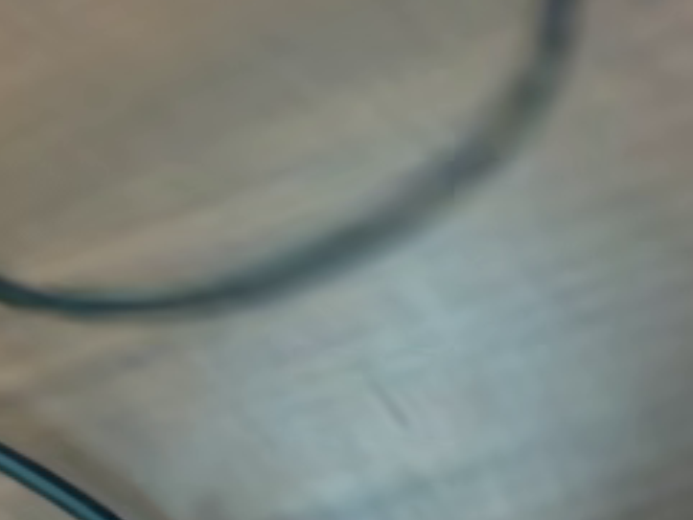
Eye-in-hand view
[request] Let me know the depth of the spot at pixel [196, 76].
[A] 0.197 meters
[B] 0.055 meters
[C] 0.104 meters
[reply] A
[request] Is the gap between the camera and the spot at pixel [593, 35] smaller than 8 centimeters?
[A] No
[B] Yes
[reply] A
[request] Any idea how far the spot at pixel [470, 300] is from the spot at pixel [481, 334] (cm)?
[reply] 0.7 centimeters
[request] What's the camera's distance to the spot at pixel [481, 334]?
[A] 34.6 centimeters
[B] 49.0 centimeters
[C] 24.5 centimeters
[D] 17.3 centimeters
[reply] D
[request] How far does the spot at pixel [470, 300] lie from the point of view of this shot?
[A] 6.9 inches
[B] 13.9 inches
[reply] A
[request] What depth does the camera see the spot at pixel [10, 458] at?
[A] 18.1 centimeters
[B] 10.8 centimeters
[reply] A
